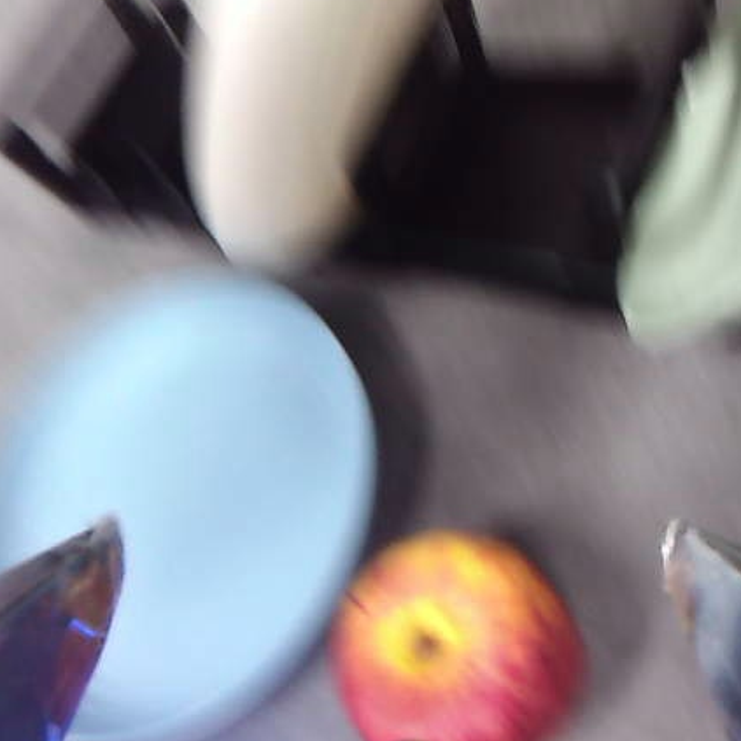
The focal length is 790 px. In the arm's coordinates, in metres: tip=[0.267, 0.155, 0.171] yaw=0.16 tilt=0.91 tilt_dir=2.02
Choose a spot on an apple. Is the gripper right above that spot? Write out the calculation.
Apple: at (459, 654)
Going straight down, the gripper lands at: (523, 647)
Gap right in the image ~ -0.017 m
Gap up in the image ~ -0.001 m
Image right, in the arm's axes = (cos(yaw), sin(yaw)) = (cos(0.16), sin(0.16)) = (0.987, 0.159)
Image up, in the arm's axes = (-sin(yaw), cos(yaw)) = (-0.159, 0.987)
Move = gap right * image right + gap up * image up = -0.017 * (0.987, 0.159) + (-0.001) * (-0.159, 0.987) = (-0.017, -0.004) m
Goal = tip + move = (0.267, 0.155) + (-0.017, -0.004) = (0.250, 0.151) m
Length of the move = sqrt((-0.017)**2 + (-0.004)**2) = 0.017 m
Lined up (within 0.02 m)? 0.017 < 0.02, so yes
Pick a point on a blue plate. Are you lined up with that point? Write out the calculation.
Blue plate: at (202, 417)
Going straight down, the gripper lands at: (523, 647)
Gap right in the image ~ -0.148 m
Gap up in the image ~ 0.116 m
Image right, in the arm's axes = (cos(yaw), sin(yaw)) = (cos(0.16), sin(0.16)) = (0.987, 0.159)
Image up, in the arm's axes = (-sin(yaw), cos(yaw)) = (-0.159, 0.987)
Move = gap right * image right + gap up * image up = -0.148 * (0.987, 0.159) + 0.116 * (-0.159, 0.987) = (-0.165, 0.091) m
Goal = tip + move = (0.267, 0.155) + (-0.165, 0.091) = (0.102, 0.246) m
Length of the move = sqrt((-0.165)**2 + 0.091**2) = 0.188 m
Lined up (within 0.02 m)? 0.188 >= 0.02, so no
